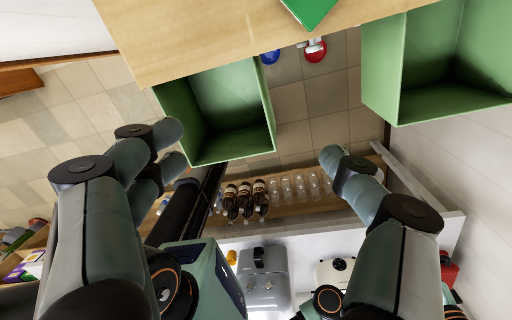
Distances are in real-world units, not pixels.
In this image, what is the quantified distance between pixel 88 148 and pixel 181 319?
7.286 feet

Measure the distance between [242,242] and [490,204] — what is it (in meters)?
1.119

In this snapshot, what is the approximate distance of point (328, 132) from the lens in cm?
169.3

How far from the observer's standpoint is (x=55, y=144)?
76.26 inches

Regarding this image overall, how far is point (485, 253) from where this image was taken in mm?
913

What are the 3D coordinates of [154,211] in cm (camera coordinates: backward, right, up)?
(-201.5, -100.4, -51.0)

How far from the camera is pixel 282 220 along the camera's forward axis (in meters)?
1.938

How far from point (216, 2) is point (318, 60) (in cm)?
141.7

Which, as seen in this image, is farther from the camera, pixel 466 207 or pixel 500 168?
pixel 466 207

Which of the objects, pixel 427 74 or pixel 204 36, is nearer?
pixel 204 36

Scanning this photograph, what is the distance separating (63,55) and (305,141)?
1.532 metres

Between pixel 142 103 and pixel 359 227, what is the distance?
177.5 centimetres

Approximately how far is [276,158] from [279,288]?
1.119 metres

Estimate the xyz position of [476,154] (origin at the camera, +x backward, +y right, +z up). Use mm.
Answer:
(-861, 932, 23)

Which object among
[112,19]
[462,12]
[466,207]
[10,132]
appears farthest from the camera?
[10,132]

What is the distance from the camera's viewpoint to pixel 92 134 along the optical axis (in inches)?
72.92

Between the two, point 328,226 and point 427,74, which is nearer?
point 427,74

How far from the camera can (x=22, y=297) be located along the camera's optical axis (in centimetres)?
19.2

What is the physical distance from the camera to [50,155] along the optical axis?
201.0 cm

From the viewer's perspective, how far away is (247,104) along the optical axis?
0.321m

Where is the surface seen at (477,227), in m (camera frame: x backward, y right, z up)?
(-0.929, 1.010, -0.308)

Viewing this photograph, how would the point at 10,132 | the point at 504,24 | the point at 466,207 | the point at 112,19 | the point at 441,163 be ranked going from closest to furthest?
1. the point at 112,19
2. the point at 504,24
3. the point at 466,207
4. the point at 441,163
5. the point at 10,132

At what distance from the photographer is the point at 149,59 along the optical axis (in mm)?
198
